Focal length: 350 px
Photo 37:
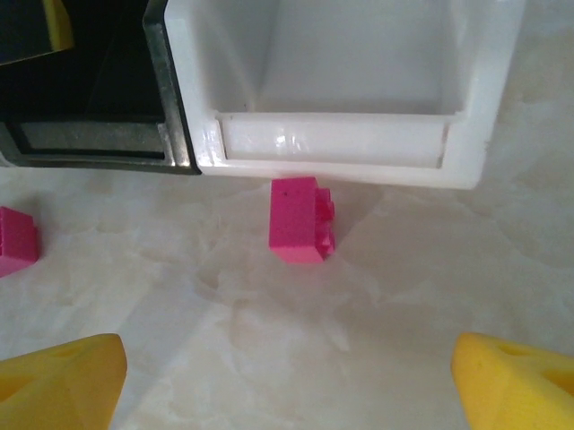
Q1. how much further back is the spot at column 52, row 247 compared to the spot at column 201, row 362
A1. approx. 0.042 m

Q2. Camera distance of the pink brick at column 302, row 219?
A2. approx. 0.143 m

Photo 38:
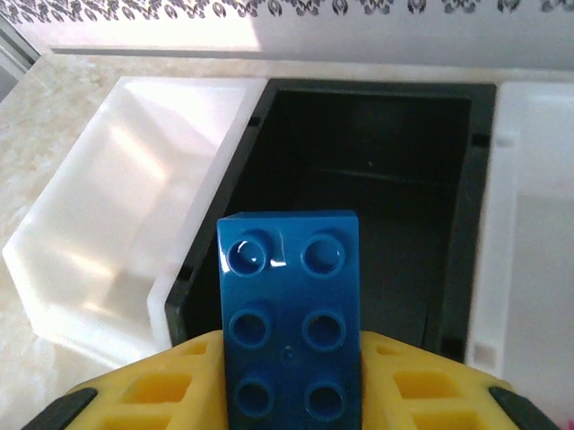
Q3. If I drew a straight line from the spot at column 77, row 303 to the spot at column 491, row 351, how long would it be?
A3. approx. 0.247 m

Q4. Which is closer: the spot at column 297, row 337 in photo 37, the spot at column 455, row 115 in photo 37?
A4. the spot at column 455, row 115 in photo 37

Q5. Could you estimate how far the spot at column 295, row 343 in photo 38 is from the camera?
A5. approx. 0.078 m

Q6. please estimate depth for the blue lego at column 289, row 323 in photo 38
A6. approx. 0.078 m

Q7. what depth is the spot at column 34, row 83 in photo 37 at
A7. approx. 0.197 m

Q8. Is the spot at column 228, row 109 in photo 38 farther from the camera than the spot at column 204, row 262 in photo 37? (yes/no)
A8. yes

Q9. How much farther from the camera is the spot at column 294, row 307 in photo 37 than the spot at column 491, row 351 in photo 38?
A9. 0.051 m

